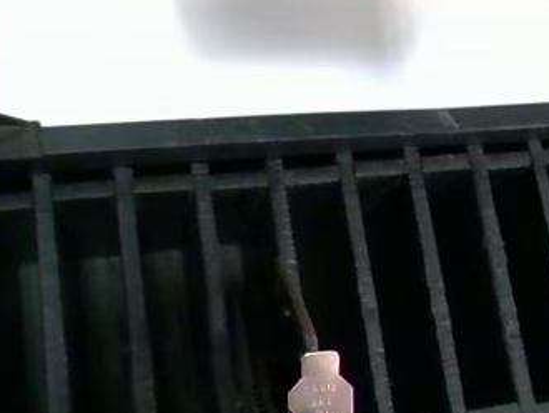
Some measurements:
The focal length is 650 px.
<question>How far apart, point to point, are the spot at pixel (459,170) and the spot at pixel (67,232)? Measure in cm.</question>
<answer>Best guess: 22.2 centimetres.</answer>
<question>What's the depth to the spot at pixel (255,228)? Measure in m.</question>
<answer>The camera is 0.376 metres from the spot at pixel (255,228).</answer>
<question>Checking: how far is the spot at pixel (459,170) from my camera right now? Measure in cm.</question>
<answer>It's about 37.6 centimetres away.</answer>
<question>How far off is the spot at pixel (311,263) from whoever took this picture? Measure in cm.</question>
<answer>It's 39.4 centimetres away.</answer>
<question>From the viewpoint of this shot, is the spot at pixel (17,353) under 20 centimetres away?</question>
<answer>no</answer>
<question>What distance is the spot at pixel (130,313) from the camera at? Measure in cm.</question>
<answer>31.0 centimetres, roughly.</answer>
